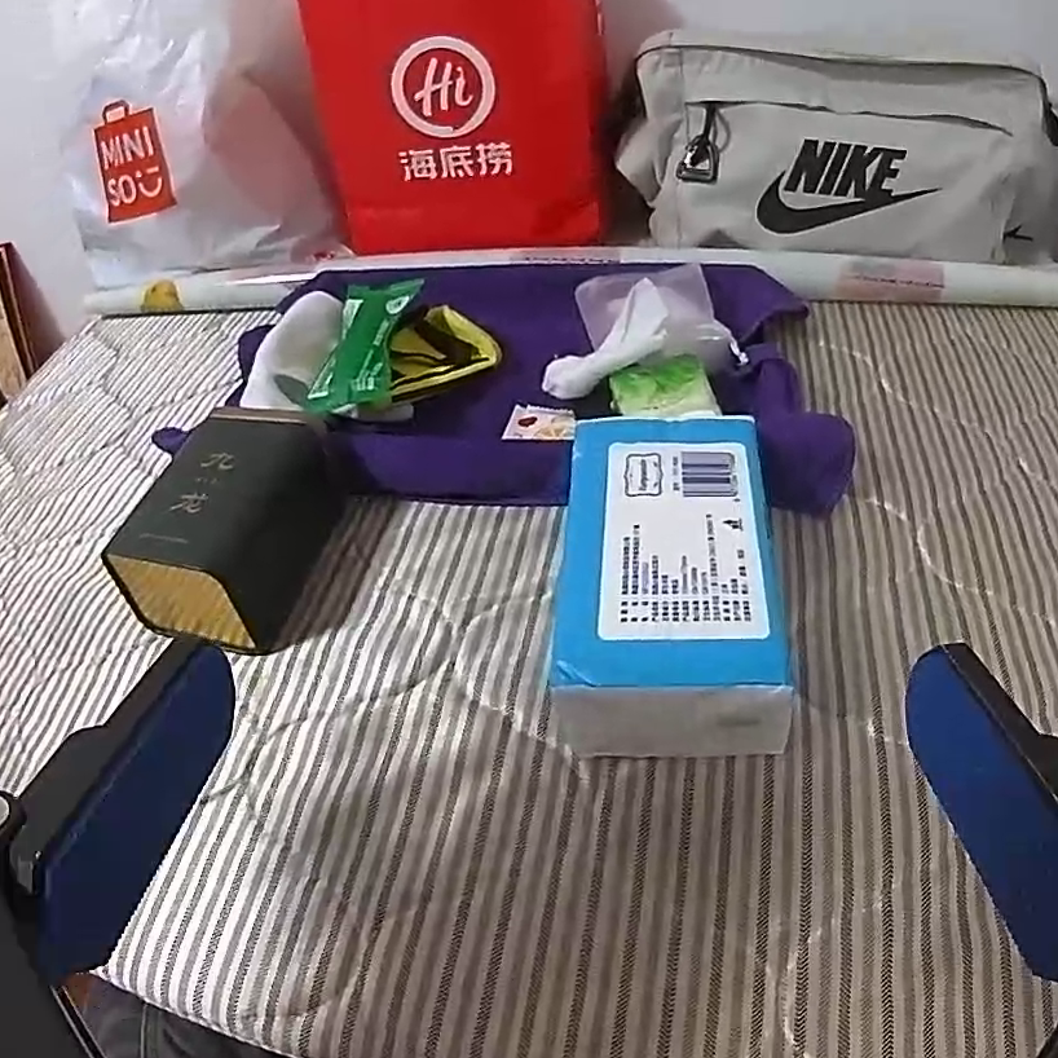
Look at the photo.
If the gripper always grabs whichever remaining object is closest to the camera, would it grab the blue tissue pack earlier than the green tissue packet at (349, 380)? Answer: yes
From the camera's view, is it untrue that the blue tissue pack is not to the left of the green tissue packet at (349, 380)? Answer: no
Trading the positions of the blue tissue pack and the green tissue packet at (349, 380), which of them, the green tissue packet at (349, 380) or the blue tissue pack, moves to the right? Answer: the green tissue packet
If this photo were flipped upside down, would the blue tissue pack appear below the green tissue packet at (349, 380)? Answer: no
